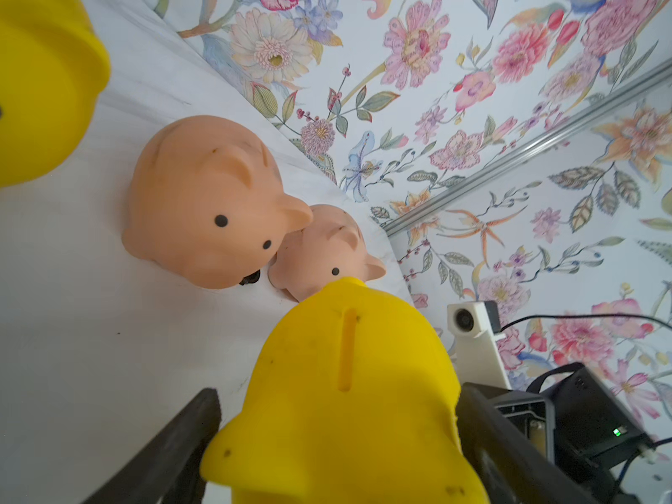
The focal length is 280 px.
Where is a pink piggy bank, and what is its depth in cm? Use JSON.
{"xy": [215, 214], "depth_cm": 16.2}
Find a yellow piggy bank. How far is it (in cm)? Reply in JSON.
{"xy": [25, 65], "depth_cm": 10.2}
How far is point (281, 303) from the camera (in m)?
0.298
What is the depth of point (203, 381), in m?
0.190
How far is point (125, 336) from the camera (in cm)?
16.2
